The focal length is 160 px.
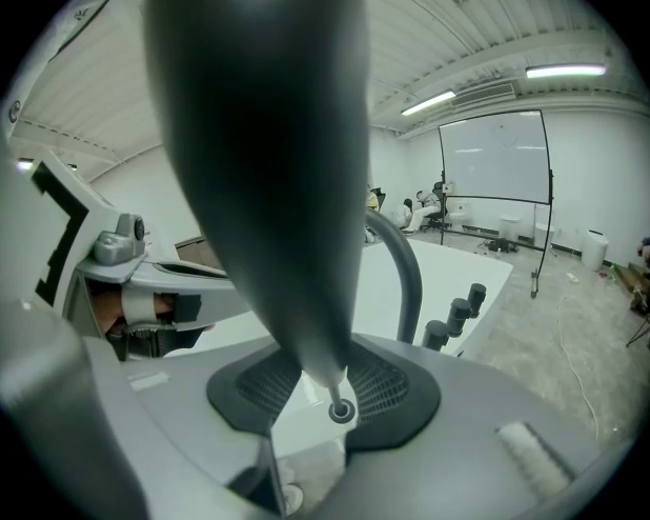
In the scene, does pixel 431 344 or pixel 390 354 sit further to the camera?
pixel 431 344

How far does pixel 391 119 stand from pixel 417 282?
4.57 metres

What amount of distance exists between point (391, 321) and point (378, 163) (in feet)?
12.51

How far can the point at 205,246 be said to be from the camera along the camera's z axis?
213.7 centimetres

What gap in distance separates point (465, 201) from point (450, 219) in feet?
1.88

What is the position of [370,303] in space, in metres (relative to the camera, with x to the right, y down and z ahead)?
(0.287, 0.275, 0.959)

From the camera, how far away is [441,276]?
0.75 meters

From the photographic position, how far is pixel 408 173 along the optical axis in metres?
3.70

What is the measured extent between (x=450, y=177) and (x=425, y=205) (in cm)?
176.1

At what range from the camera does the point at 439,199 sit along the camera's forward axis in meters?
2.79

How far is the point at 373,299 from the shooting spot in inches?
37.92

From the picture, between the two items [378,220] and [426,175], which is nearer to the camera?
[378,220]

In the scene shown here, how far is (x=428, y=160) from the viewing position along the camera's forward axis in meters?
3.10

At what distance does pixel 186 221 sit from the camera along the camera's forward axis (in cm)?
235.4

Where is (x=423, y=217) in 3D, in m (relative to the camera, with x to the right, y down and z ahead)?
(1.987, -0.856, 2.846)

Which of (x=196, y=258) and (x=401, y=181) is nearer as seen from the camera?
(x=196, y=258)

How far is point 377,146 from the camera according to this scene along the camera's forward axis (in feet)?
10.85

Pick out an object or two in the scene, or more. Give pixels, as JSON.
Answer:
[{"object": "round holder", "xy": [342, 412]}, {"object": "handle", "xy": [269, 181]}]
